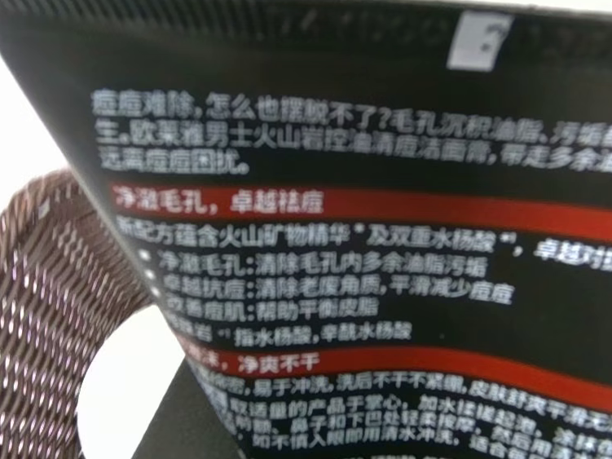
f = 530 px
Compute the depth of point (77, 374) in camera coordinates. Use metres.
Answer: 0.284
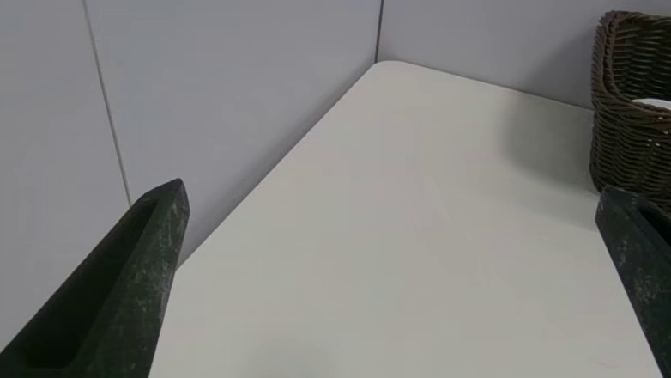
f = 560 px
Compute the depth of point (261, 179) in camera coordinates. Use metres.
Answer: 0.487
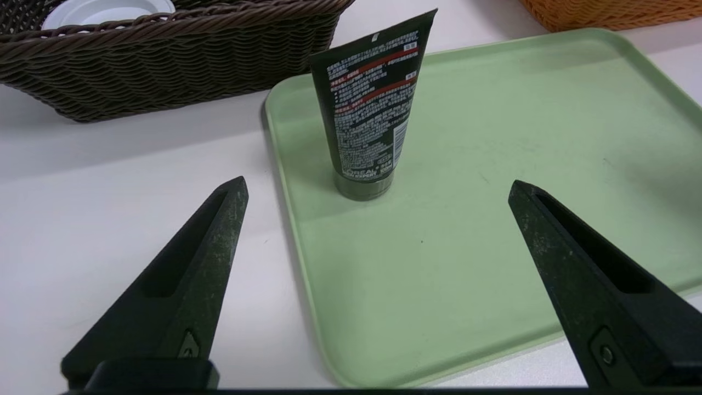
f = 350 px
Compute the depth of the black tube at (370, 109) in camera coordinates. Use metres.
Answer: 0.204
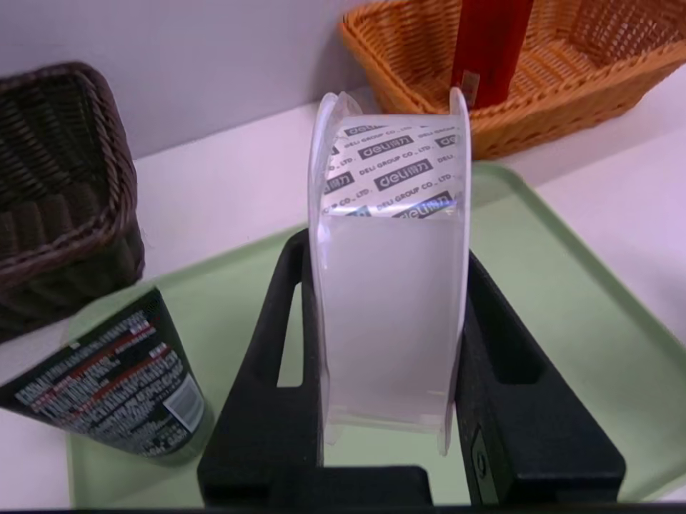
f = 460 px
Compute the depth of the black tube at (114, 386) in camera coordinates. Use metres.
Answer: 0.215
